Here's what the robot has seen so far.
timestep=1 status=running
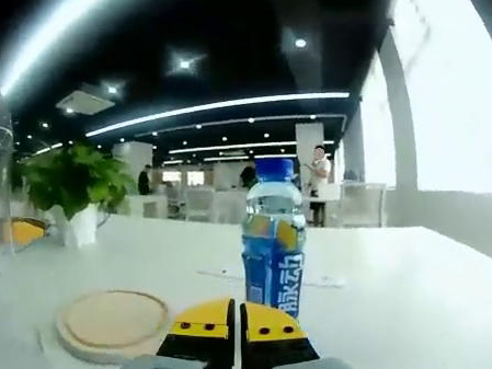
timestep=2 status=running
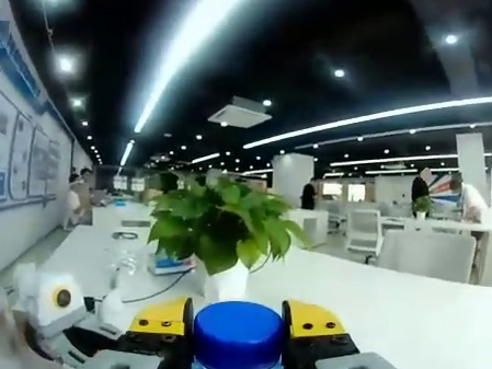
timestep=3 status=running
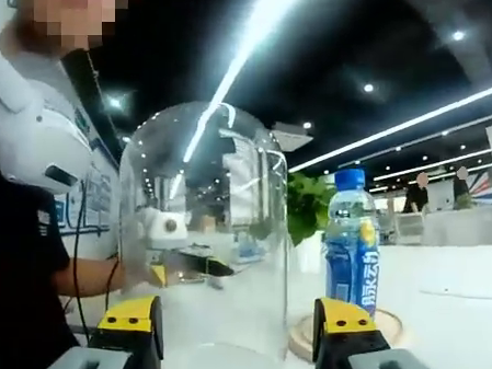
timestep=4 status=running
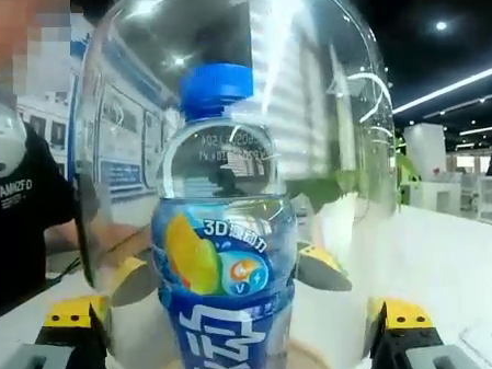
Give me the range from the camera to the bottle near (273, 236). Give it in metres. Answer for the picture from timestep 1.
0.22 meters
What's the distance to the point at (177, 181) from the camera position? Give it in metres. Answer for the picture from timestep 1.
5.02 meters
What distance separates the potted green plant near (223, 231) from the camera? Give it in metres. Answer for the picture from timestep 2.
0.48 meters
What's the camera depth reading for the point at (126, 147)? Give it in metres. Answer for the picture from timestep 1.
5.07 meters
